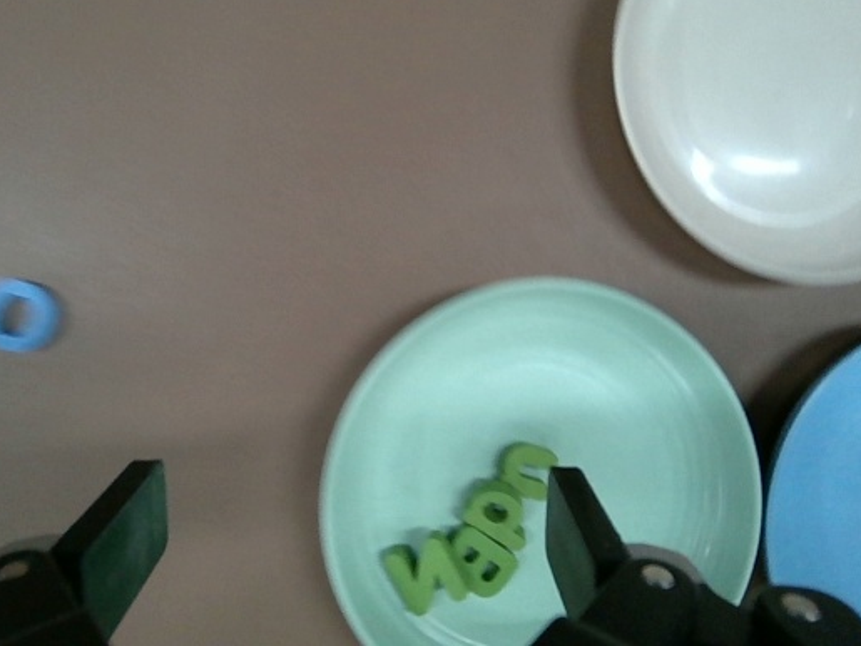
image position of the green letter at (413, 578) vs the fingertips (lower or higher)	lower
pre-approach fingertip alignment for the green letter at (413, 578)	2cm right and 9cm down
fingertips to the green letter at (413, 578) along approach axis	11cm
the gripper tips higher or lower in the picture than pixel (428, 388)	lower
